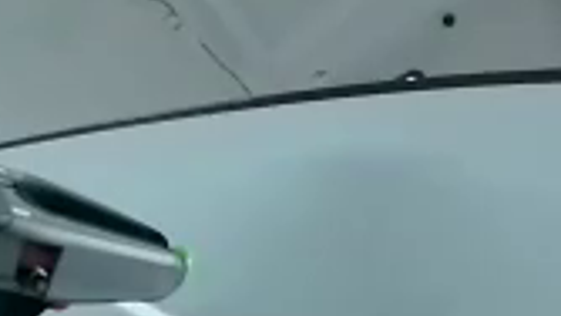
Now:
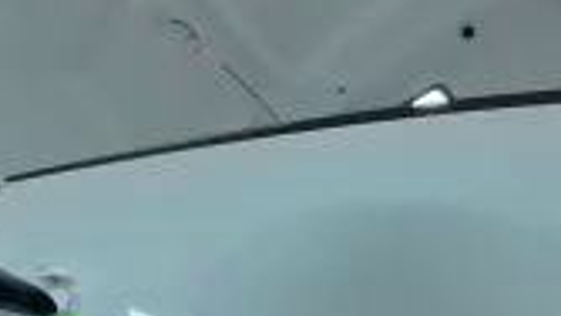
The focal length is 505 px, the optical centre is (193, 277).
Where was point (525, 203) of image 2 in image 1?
[494, 184]
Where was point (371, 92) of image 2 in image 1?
[348, 74]
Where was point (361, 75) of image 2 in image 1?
[339, 59]
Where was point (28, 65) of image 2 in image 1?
[7, 40]
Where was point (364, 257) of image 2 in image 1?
[333, 233]
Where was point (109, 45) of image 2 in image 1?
[89, 21]
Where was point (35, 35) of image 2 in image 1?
[14, 9]
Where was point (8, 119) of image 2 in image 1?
out of view
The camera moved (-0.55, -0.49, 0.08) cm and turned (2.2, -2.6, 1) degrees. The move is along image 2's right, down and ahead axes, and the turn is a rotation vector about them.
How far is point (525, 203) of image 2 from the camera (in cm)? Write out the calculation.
Match in image 1: (494, 184)
Lens distortion: too large to triangulate
Depth by eye ≈ 28.6 cm
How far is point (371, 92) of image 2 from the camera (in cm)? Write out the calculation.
Match in image 1: (348, 74)
Lens distortion: too large to triangulate
Depth by eye ≈ 229.3 cm
